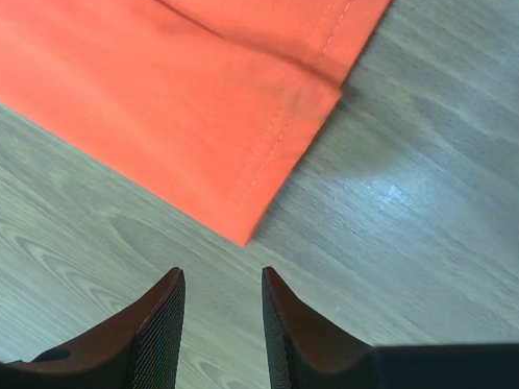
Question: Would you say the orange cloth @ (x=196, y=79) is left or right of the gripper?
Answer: left

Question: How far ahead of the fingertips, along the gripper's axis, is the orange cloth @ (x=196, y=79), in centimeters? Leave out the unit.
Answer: 7.6

